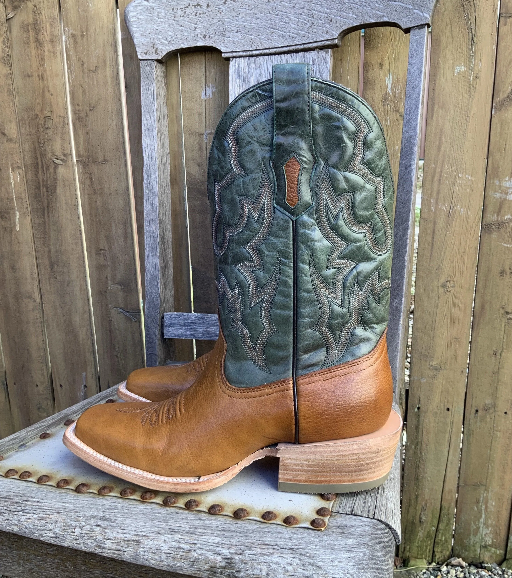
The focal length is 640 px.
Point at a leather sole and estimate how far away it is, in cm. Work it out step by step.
Position in the image: (294, 463)
Endpoints: (69, 449), (391, 461)
Size in pixels = sqrt((391 - 69)^2 + (461 - 449)^2) = 322 px
Actual size: about 28.8 cm
Distance from the camera = focal length * actual size / size in pixels = 640 * 28.8 / 322 = 57.2 cm
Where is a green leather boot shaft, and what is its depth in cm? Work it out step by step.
Position in the image: (321, 217)
Endpoints: (298, 374), (302, 66)
Size in pixels = sqrt((302 - 298)^2 + (374 - 66)^2) = 308 px
Actual size: about 27.3 cm
Distance from the camera = focal length * actual size / size in pixels = 640 * 27.3 / 308 = 56.7 cm
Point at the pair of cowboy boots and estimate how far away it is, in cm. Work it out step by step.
Position in the image: (277, 310)
Endpoints: (225, 480), (341, 87)
Size in pixels = sqrt((341 - 225)^2 + (480 - 87)^2) = 410 px
Actual size: about 37.0 cm
Distance from the camera = focal length * actual size / size in pixels = 640 * 37.0 / 410 = 57.8 cm
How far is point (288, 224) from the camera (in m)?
0.56
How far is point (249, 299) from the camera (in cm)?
58.5
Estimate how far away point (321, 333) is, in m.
0.58
